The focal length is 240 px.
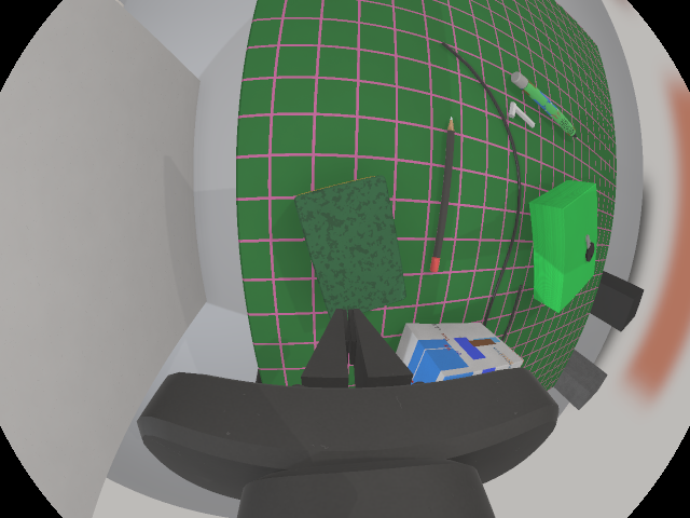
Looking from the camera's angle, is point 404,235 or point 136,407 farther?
point 136,407

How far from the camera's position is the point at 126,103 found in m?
0.270

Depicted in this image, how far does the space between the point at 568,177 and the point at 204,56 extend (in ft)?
3.575

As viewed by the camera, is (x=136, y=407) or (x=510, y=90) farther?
(x=136, y=407)

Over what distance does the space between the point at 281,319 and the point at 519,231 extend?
0.248 m

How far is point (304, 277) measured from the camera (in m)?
0.178

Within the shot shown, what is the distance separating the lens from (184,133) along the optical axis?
0.570 metres

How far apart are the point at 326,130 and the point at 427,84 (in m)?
0.094

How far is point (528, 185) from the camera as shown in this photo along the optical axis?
19.0 cm

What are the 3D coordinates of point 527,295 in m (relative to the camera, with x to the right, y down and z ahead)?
(0.228, 0.045, 0.234)

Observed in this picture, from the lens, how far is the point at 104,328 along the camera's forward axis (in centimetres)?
26.7

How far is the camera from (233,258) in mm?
795

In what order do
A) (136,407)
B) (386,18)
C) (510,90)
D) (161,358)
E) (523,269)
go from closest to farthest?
(386,18)
(510,90)
(523,269)
(136,407)
(161,358)

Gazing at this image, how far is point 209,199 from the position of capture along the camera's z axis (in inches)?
28.31

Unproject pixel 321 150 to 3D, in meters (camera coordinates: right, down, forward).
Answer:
(-0.016, -0.075, 0.153)

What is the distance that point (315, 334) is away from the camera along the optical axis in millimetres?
194

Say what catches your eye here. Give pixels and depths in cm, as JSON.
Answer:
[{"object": "sponge", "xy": [353, 244], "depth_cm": 14.9}, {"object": "marker", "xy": [543, 103], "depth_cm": 15.3}, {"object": "pencil", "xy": [444, 198], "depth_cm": 17.2}, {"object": "box", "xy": [563, 242], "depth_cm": 16.5}, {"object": "hex key", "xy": [519, 113], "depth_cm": 16.1}]

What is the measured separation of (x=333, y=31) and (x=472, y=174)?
164 millimetres
